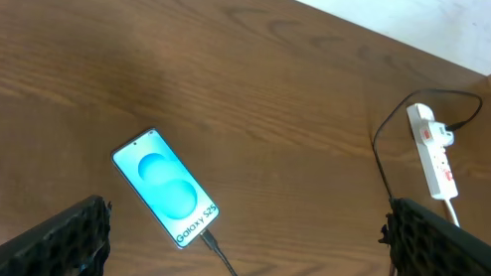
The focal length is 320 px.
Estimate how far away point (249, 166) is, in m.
0.485
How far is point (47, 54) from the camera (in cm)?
41.9
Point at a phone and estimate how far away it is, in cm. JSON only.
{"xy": [167, 187], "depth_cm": 40.8}
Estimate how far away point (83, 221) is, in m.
0.085
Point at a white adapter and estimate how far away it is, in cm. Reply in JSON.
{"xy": [431, 136], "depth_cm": 64.9}
